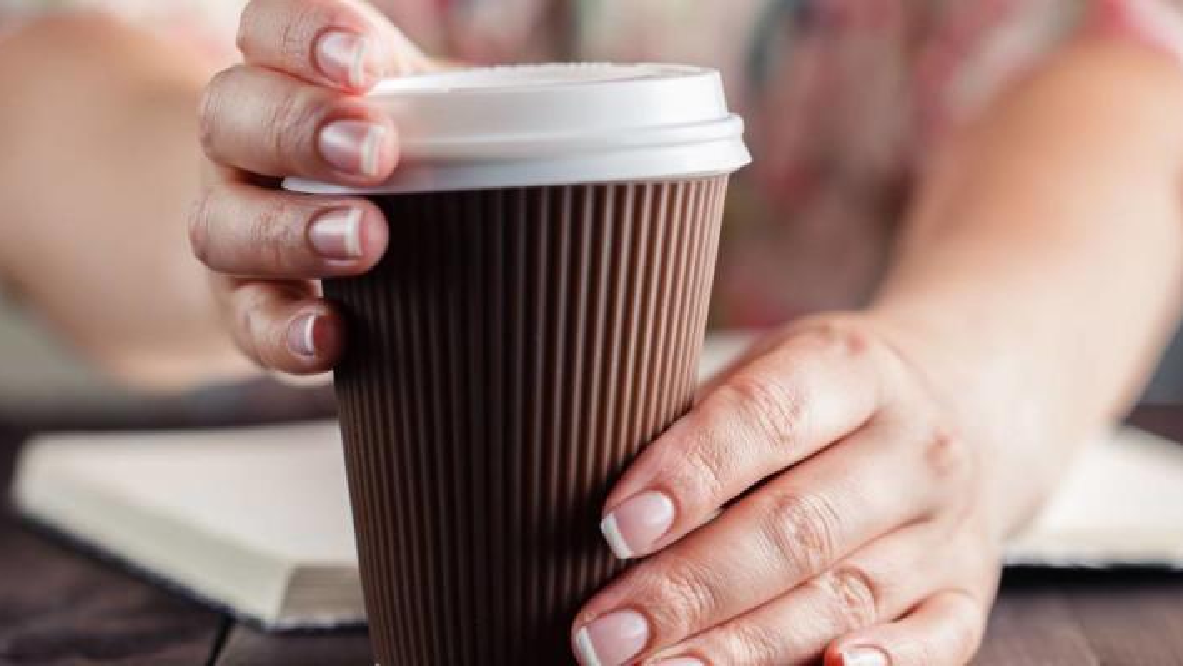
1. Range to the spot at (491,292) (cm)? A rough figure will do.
52
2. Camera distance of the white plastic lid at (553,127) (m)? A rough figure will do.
0.51
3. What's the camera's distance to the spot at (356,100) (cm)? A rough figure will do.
51
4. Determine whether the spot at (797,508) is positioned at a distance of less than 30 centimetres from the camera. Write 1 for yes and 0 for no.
0
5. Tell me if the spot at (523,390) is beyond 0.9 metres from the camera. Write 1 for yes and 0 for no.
0
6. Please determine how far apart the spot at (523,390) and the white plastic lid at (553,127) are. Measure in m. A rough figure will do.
0.06
